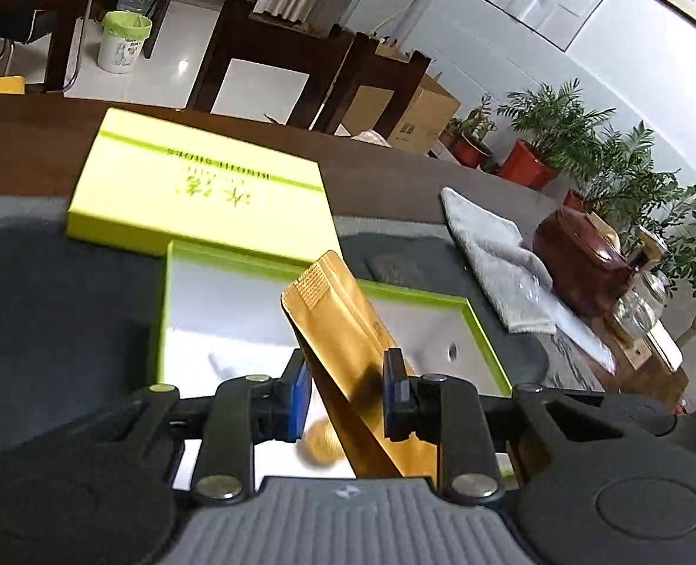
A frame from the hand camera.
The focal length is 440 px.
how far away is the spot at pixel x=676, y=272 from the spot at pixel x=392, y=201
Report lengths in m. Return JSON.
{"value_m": 1.811}
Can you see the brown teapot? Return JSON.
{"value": true}
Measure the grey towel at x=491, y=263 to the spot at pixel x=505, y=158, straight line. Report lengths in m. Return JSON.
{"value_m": 2.317}
